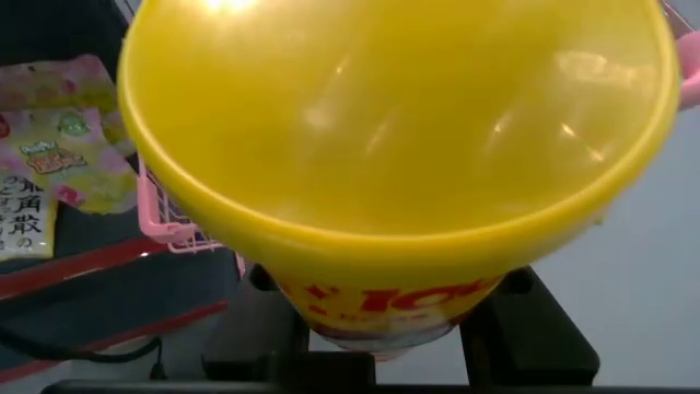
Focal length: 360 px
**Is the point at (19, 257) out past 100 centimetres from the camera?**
No

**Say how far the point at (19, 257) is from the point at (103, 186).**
18.4 centimetres

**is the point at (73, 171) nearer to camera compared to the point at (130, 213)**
Yes

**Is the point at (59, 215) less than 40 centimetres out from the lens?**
No

